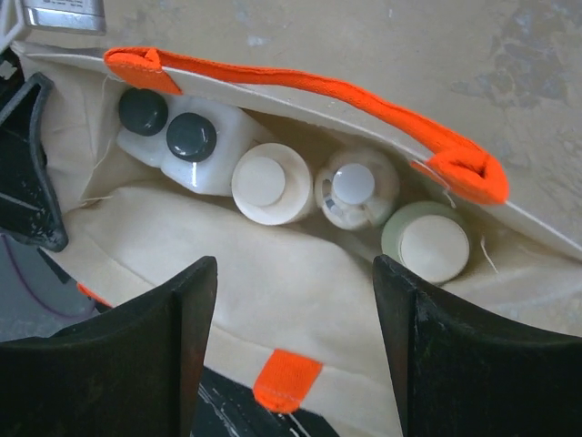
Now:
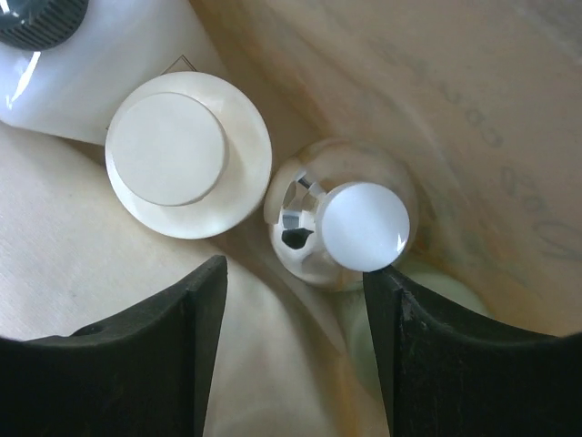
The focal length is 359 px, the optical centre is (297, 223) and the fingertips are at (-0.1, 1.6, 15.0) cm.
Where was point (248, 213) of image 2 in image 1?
[306, 203]
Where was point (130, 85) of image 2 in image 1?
[235, 161]
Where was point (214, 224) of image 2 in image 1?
[289, 212]
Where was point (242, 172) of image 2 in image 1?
[296, 182]
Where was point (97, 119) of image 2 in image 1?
[227, 181]
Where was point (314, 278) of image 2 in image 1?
[353, 224]
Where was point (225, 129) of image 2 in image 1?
[282, 165]
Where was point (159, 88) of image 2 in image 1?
[249, 157]
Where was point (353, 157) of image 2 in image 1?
[349, 156]
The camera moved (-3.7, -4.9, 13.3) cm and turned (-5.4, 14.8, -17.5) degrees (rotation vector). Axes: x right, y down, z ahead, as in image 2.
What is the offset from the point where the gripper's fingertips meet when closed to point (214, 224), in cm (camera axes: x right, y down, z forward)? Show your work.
Match in image 1: (289, 212)
Lens distortion: small
Corrected for the turn = (289, 212) rotated by (5.4, -14.8, 17.5) degrees = (204, 161)
Disparity in y = 161 - 224 = -63 px
Pixels from centre = 161 - 223 = -62 px
Depth = (focal length · move down - pixels from centre · move ahead) / disparity = (359 · (-4.9) - (-62) · 13.3) / (-63) = (-1759.1 - (-824.6)) / (-63) = -934.5 / (-63) = 14.8 cm
Right of the camera = (x - centre x) · depth / focal length = (214 - 297) · 14.8 / 359 = -3.4 cm
Down from the camera = (y - centre y) · depth / focal length = (224 - 223) · 14.8 / 359 = 0.0 cm
From the fingertips = (right, down, depth) - fingertips = (-3.4, 0.0, 14.8) - (-0.1, 1.6, 15.0) = (-3.3, -1.6, -0.2) cm
Between the fingers? maybe
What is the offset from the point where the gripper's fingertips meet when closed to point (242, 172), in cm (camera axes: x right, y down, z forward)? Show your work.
Match in image 1: (296, 182)
Lens distortion: small
Corrected for the turn = (296, 182) rotated by (5.4, -14.8, 17.5) degrees = (220, 133)
Disparity in y = 133 - 172 = -39 px
Pixels from centre = 133 - 223 = -90 px
Depth = (focal length · move down - pixels from centre · move ahead) / disparity = (359 · (-4.9) - (-90) · 13.3) / (-39) = (-1759.1 - (-1197)) / (-39) = -562.1 / (-39) = 14.4 cm
Right of the camera = (x - centre x) · depth / focal length = (242 - 297) · 14.4 / 359 = -2.2 cm
Down from the camera = (y - centre y) · depth / focal length = (172 - 223) · 14.4 / 359 = -2.0 cm
From the fingertips = (right, down, depth) - fingertips = (-2.2, -2.0, 14.4) - (-0.1, 1.6, 15.0) = (-2.1, -3.6, -0.6) cm
Between the fingers? no
